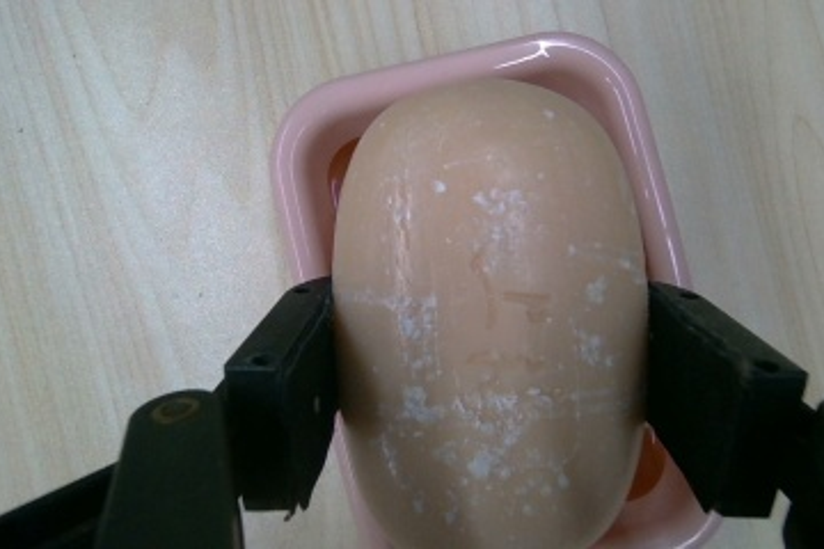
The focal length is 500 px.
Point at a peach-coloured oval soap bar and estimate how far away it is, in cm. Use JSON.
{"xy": [490, 309], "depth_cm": 7.0}
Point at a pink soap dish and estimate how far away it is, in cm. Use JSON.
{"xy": [561, 62], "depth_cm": 11.0}
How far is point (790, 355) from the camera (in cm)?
14.5
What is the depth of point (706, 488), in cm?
7.1
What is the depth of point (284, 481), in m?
0.067
